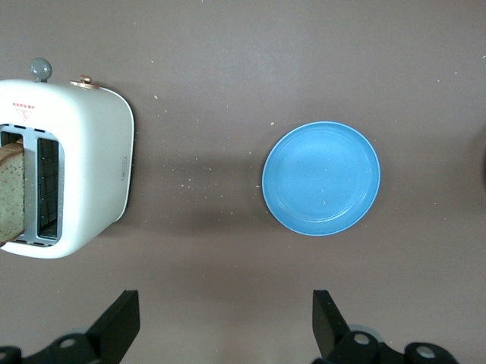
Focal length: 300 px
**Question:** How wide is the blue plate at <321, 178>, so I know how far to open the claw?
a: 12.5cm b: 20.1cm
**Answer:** b: 20.1cm

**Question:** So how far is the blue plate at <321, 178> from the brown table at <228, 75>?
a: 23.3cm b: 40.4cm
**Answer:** a: 23.3cm

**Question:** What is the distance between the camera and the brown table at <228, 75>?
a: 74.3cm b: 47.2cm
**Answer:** b: 47.2cm

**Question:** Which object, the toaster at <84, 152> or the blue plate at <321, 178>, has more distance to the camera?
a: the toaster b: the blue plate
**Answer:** b: the blue plate

